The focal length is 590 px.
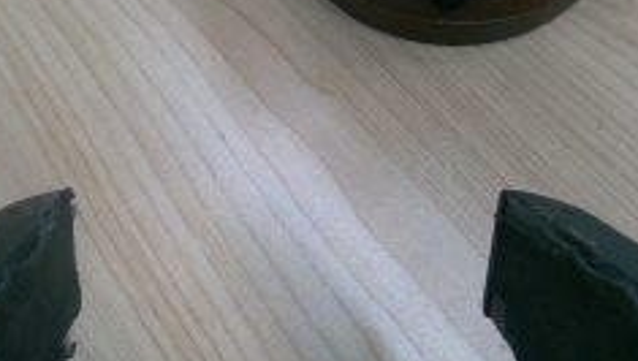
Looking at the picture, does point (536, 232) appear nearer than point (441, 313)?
Yes

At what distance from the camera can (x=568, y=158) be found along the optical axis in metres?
0.18

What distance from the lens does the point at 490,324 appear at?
0.16m

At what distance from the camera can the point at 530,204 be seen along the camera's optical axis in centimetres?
9.5

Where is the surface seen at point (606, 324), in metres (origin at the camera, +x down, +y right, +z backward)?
(0.017, 0.034, -0.076)

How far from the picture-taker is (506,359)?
15.6cm

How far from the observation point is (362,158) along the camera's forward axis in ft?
0.58

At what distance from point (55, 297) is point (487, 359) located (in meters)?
0.11

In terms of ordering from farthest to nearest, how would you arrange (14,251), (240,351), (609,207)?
(609,207), (240,351), (14,251)

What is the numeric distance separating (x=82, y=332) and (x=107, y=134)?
6.0 centimetres

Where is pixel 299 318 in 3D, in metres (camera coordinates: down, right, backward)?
(0.037, -0.005, -0.157)

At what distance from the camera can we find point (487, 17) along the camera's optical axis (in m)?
0.18

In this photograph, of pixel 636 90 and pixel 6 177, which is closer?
pixel 6 177

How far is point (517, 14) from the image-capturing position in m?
0.18

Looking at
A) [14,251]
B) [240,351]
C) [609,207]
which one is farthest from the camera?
[609,207]

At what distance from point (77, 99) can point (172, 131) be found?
3.4 centimetres

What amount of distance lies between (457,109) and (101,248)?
0.11 meters

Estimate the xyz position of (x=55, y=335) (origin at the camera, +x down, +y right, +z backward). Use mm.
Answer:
(23, -38, -81)

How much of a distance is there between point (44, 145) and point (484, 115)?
0.13 meters

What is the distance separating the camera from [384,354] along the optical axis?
0.15 meters

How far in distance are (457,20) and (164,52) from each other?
9.1 centimetres

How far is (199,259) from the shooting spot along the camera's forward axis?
16.2 cm

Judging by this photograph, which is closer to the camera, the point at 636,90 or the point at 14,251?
the point at 14,251
